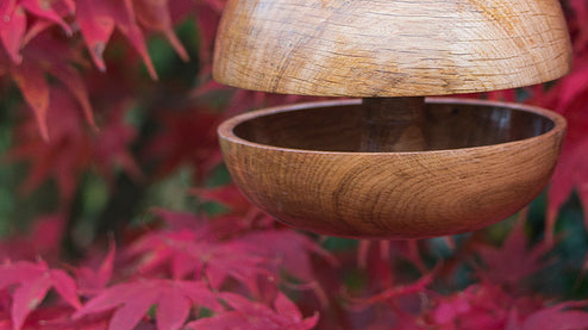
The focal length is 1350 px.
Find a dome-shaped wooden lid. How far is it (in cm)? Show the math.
Location: (389, 11)
Edge pixels: (221, 18), (557, 7)
Size in the image = sqrt((557 - 221)**2 + (18 - 7)**2) = 336 px
Real size ~ 14.4 cm
Depth = focal length * real size / size in the image = 1350 * 14.4 / 336 = 57.9 cm
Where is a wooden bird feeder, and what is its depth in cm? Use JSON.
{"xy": [393, 73], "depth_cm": 55.9}
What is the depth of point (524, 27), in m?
0.59
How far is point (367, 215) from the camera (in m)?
0.58
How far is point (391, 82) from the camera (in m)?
0.56
